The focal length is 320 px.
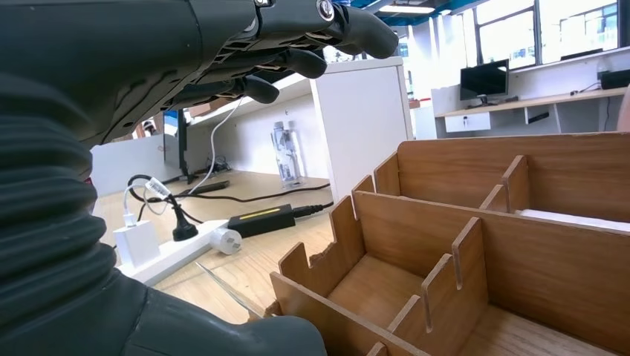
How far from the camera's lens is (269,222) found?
19.95 inches
